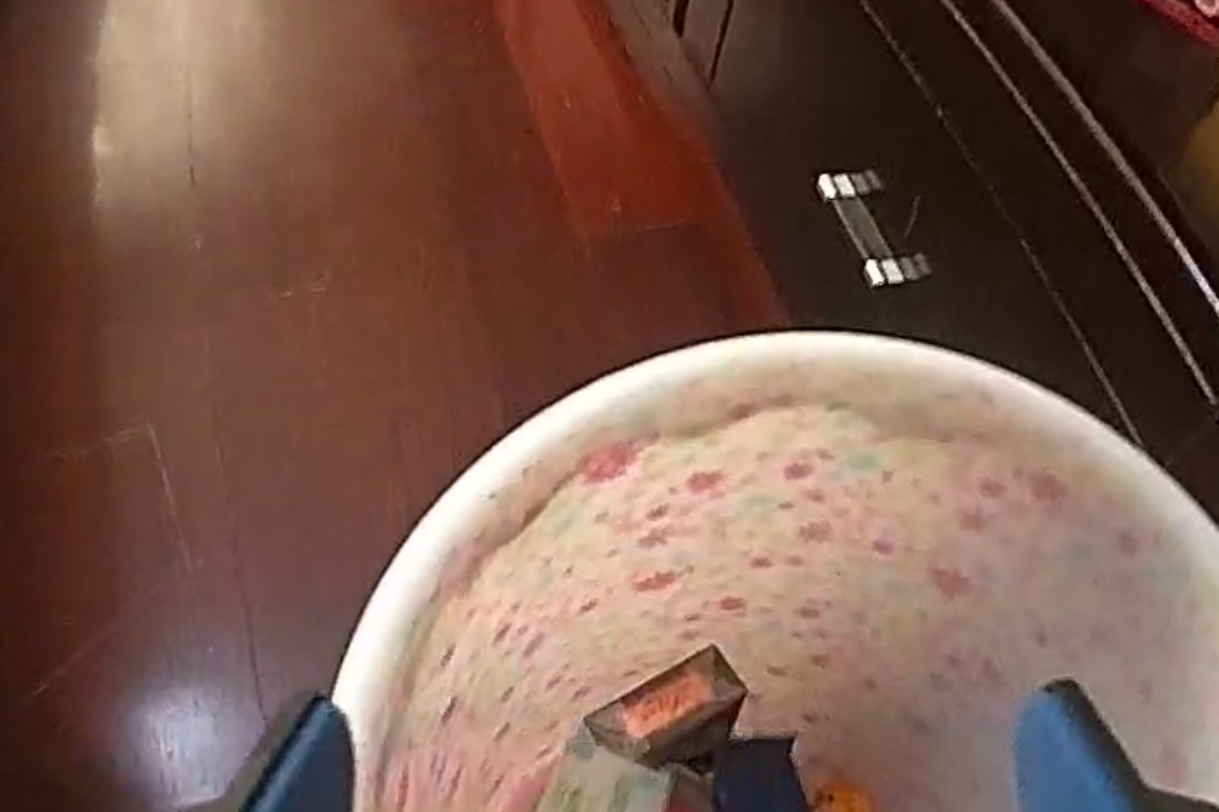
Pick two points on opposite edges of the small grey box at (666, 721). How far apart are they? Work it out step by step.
Actual size ≈ 5.1 cm
Edges: (614, 751), (740, 680)
Size in pixels = √((740 - 614)² + (751 - 680)²) = 145 px
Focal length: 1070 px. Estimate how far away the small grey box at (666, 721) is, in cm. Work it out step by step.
Distance = focal length · actual size / size in pixels = 1070 · 5.1 / 145 = 37.6 cm
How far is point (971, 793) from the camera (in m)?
0.359
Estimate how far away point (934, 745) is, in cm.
36.7
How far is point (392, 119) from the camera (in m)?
0.870
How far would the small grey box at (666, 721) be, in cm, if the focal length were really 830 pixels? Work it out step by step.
Distance = focal length · actual size / size in pixels = 830 · 5.1 / 145 = 29.2 cm
